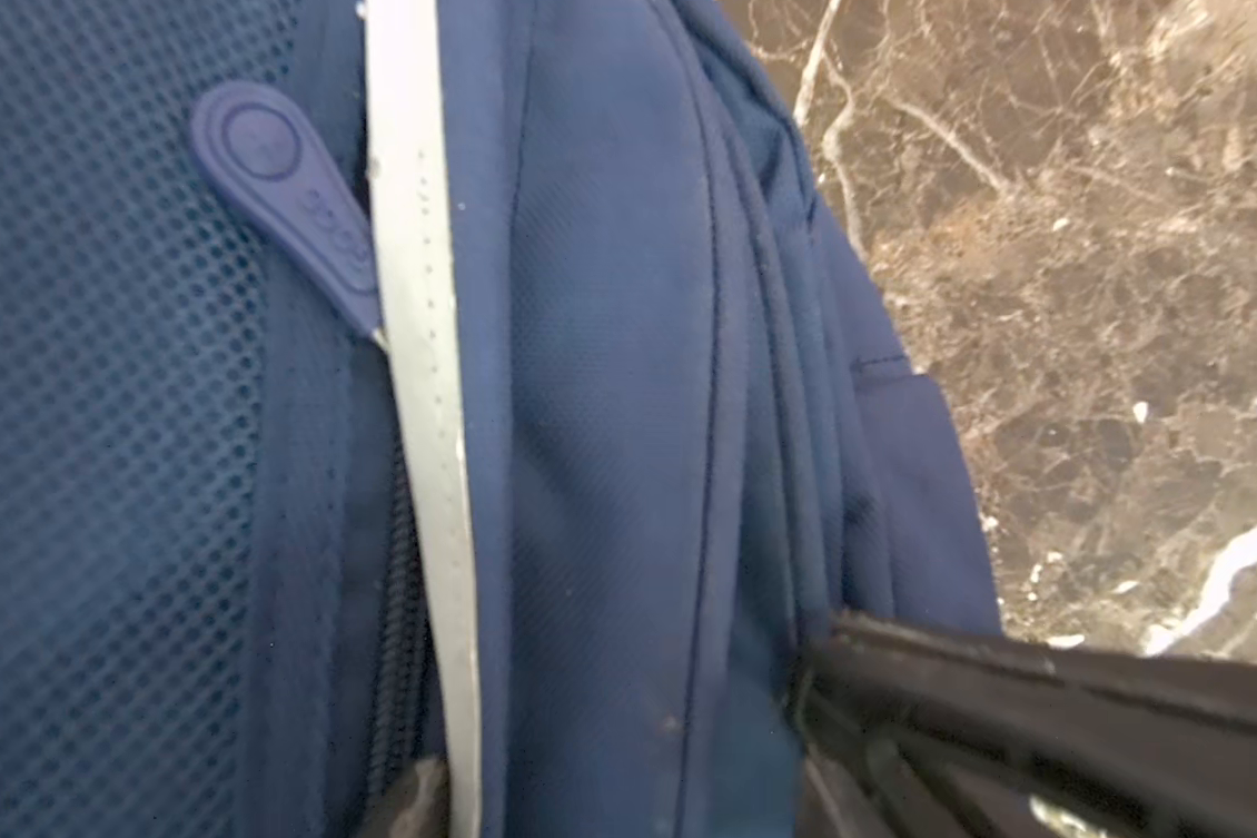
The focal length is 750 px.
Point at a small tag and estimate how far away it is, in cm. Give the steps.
Position in the image: (261, 157)
Opposite edges: (273, 240), (340, 173)
Span in the image = √((340 − 273)² + (240 − 173)²) = 95 px
Physical span ≈ 1.1 cm
Distance from the camera = focal length × physical span / span in the image = 750 × 1.1 / 95 = 8.7 cm
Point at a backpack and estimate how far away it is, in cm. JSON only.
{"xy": [83, 157], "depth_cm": 8.1}
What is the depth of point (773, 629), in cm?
11.3
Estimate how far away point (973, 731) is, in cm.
9.1
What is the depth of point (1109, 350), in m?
0.196
